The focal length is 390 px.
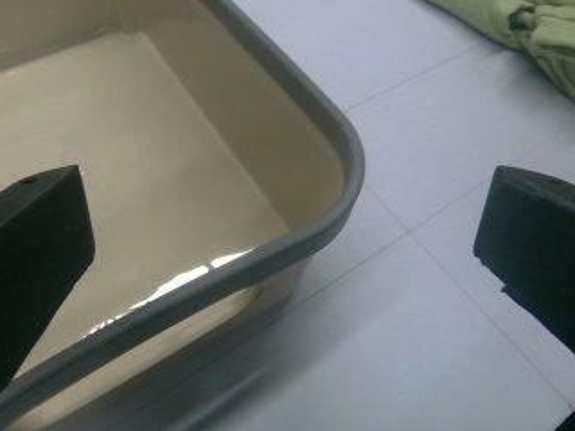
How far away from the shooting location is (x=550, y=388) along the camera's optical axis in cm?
19.2

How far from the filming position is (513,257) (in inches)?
3.18

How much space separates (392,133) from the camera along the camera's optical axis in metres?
0.264

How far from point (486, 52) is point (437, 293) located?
8.35 inches

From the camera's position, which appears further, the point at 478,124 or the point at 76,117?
the point at 478,124

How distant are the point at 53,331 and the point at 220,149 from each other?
13.6cm

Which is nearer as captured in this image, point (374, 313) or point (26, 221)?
point (26, 221)

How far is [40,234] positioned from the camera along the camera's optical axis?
68mm

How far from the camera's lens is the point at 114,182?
22.3 cm

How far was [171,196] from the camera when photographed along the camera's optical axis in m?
0.222

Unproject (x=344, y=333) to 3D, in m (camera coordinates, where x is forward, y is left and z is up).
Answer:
(0.194, -0.027, -0.058)

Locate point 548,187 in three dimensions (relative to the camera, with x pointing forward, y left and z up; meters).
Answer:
(0.075, -0.048, 0.005)

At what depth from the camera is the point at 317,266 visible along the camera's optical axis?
0.210 m

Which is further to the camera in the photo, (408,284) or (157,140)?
(157,140)

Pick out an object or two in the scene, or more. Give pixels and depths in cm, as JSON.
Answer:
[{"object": "bin", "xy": [326, 223], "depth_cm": 12.2}]

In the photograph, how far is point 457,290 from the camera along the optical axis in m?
0.212

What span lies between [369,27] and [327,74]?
0.069m

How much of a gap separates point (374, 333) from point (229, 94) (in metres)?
0.146
